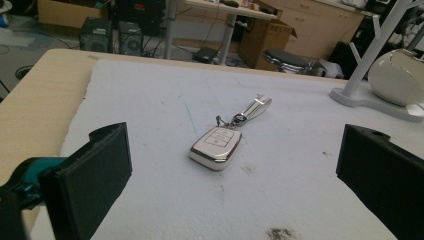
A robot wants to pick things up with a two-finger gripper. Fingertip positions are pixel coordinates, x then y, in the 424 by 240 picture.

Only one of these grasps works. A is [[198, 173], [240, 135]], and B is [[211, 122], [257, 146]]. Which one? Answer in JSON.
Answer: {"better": "A", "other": "slips"}

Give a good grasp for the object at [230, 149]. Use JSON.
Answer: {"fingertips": [[193, 136], [242, 161]]}

